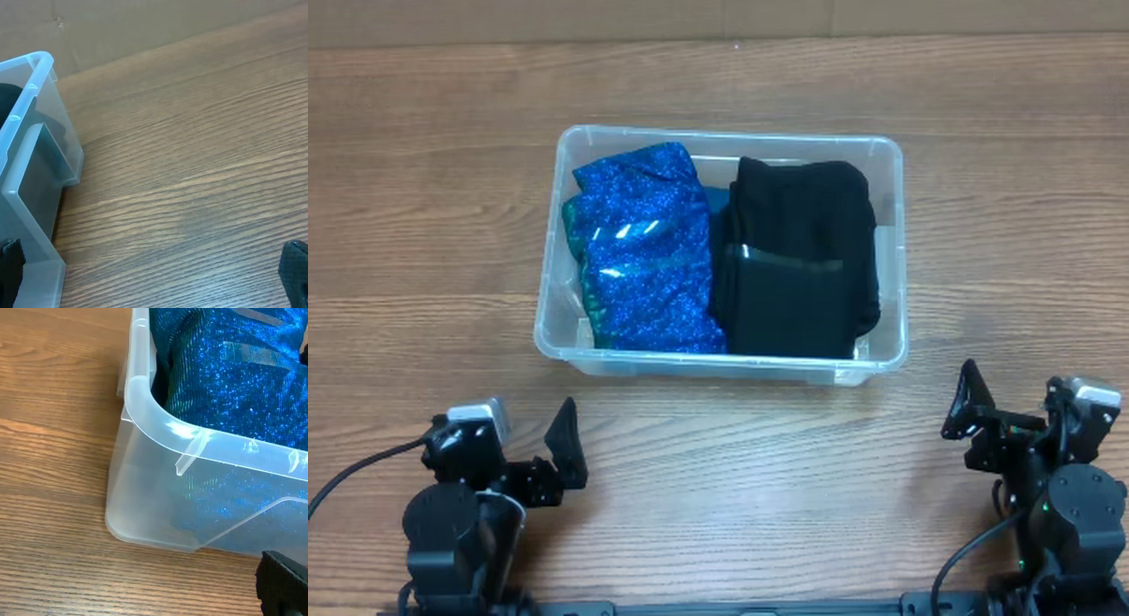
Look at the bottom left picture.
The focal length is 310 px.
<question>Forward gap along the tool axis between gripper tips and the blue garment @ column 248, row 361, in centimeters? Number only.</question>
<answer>13.2</answer>
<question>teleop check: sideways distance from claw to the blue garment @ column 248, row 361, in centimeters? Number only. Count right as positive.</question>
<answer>+9.0</answer>
